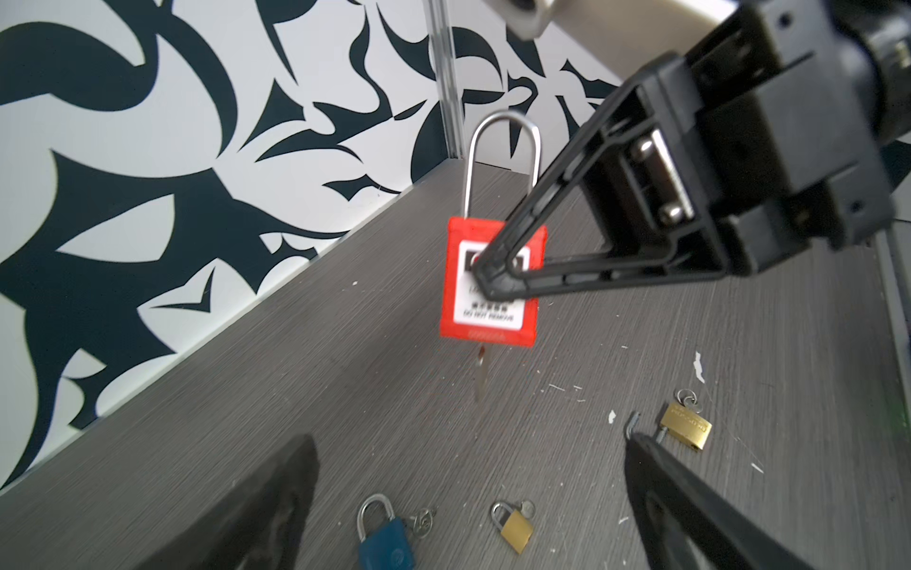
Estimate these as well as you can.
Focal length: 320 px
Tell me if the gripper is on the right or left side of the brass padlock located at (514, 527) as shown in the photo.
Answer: Left
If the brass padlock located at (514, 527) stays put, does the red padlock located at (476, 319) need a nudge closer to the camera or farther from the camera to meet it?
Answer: Farther
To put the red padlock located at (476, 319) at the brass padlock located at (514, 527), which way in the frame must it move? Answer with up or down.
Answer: Down
